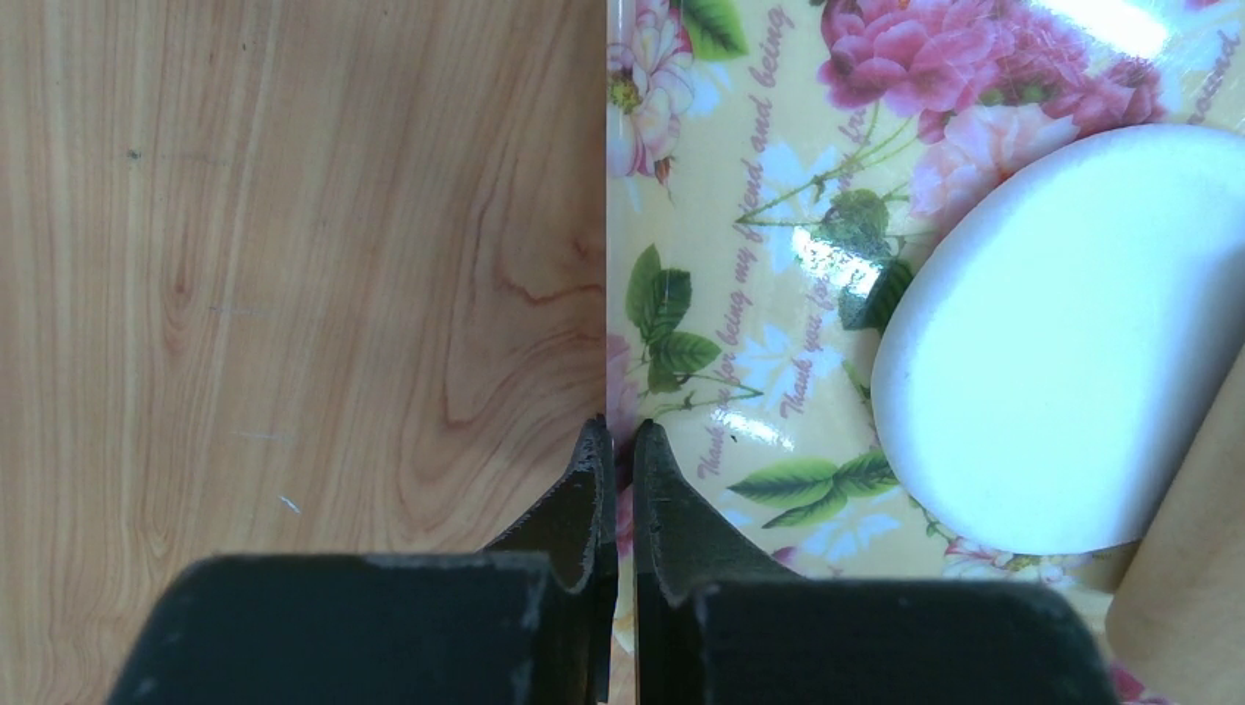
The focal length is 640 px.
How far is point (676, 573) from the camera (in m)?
0.069
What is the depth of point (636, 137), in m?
0.119
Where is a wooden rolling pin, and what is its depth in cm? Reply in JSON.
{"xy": [1178, 608], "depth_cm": 14.3}
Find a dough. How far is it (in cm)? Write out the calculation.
Location: (1065, 331)
Opposite edges: (961, 534), (1174, 125)
Apparent size = sqrt((1174 - 961)^2 + (534 - 125)^2) = 461 px
Actual size: about 9.2 cm
Distance = focal length * actual size / apparent size = 640 * 9.2 / 461 = 12.8 cm
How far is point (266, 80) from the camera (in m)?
0.120
